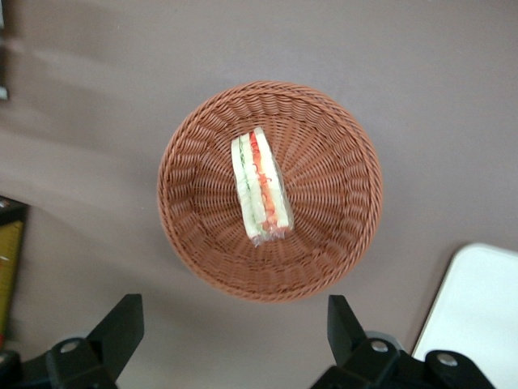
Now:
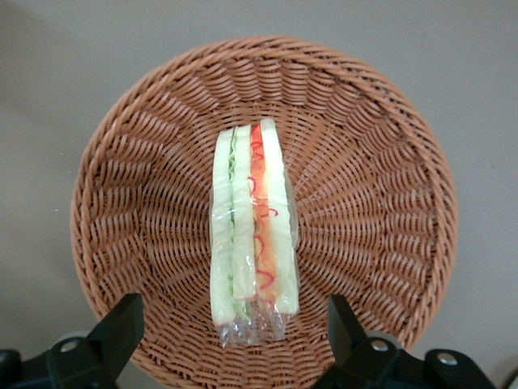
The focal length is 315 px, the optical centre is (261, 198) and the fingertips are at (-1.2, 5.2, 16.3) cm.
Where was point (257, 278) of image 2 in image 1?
[266, 212]
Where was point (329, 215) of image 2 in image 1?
[307, 176]
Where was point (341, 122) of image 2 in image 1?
[303, 119]
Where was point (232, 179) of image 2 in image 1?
[244, 166]
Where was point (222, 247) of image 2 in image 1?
[246, 202]
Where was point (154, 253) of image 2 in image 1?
[206, 222]
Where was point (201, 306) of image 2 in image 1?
[242, 249]
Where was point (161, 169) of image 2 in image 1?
[201, 170]
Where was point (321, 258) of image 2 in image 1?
[308, 204]
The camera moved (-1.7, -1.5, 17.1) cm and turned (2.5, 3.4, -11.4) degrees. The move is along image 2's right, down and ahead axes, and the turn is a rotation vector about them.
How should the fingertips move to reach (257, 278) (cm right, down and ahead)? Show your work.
Match in image 1: (266, 212)
Lens distortion: small
Without the rotation = (266, 212) rotated by (-2.5, -3.4, 11.4) degrees = (243, 225)
Disparity in y = 225 − 278 = -53 px
Pixels from centre = 225 − 198 = 27 px
Depth = (focal length × move down − pixels from centre × move ahead) / disparity = (315 × (-1.5) − 27 × 17.1) / (-53) = (-472.5 − 461.7) / (-53) = -934.2 / (-53) = 17.6 cm
Right of the camera = (x − centre x) × depth / focal length = (257 − 261) × 17.6 / 315 = -0.2 cm
Down from the camera = (y − centre y) × depth / focal length = (278 − 198) × 17.6 / 315 = 4.5 cm
Offset = (right, down, depth) − fingertips = (-0.2, 4.5, 17.6) − (-1.2, 5.2, 16.3) = (1.0, -0.7, 1.3) cm
Between the fingers? maybe
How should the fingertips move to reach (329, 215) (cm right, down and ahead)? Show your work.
Match in image 1: (307, 176)
Lens distortion: small
Without the rotation = (307, 176) rotated by (-2.5, -3.4, 11.4) degrees = (290, 197)
Disparity in x = 290 − 329 = -39 px
Pixels from centre = 290 − 261 = 29 px
Depth = (focal length × move right − pixels from centre × move ahead) / disparity = (315 × (-1.7) − 29 × 17.1) / (-39) = (-535.5 − 495.9) / (-39) = -1031.4 / (-39) = 26.4 cm
Right of the camera = (x − centre x) × depth / focal length = (329 − 261) × 26.4 / 315 = 5.7 cm
Down from the camera = (y − centre y) × depth / focal length = (215 − 198) × 26.4 / 315 = 1.4 cm
Offset = (right, down, depth) − fingertips = (5.7, 1.4, 26.4) − (-1.2, 5.2, 16.3) = (6.9, -3.8, 10.1) cm
Between the fingers? no
